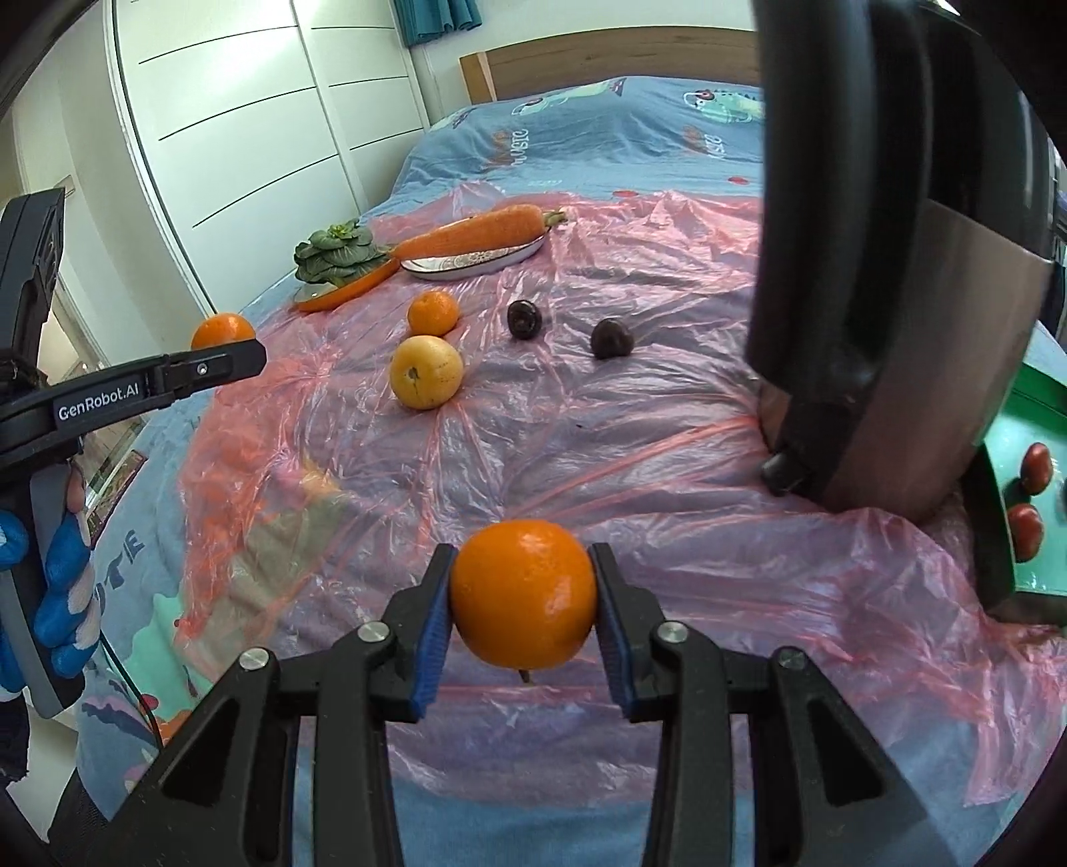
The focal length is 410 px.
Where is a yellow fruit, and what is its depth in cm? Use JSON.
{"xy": [427, 368], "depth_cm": 25.9}
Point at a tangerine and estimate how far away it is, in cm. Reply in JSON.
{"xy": [524, 582], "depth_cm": 9.1}
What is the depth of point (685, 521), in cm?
16.9
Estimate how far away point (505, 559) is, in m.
0.095
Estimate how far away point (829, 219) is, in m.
0.063
